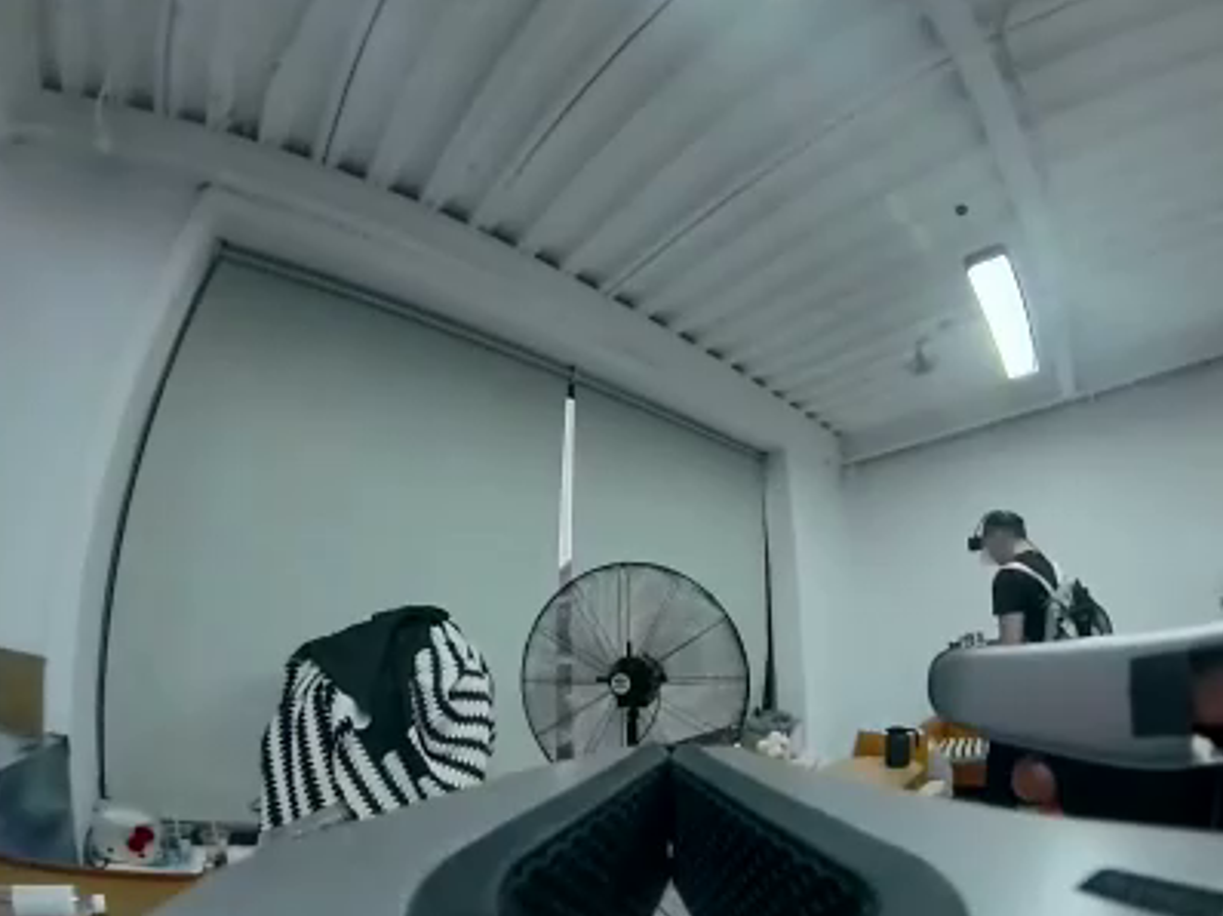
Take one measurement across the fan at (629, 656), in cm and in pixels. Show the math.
Real span ≈ 69.5 cm
Endpoints: (523, 669), (743, 643)
Span in pixels = sqrt((743 - 523)^2 + (669 - 643)^2) = 222 px
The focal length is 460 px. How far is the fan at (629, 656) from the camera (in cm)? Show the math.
Depth = focal length * real span / span in pixels = 460 * 69.5 / 222 = 144.0 cm
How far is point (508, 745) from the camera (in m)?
1.741
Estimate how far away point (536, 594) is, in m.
1.968
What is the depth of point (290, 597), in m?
1.330
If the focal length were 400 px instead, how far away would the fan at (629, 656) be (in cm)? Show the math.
Depth = focal length * real span / span in pixels = 400 * 69.5 / 222 = 125.2 cm
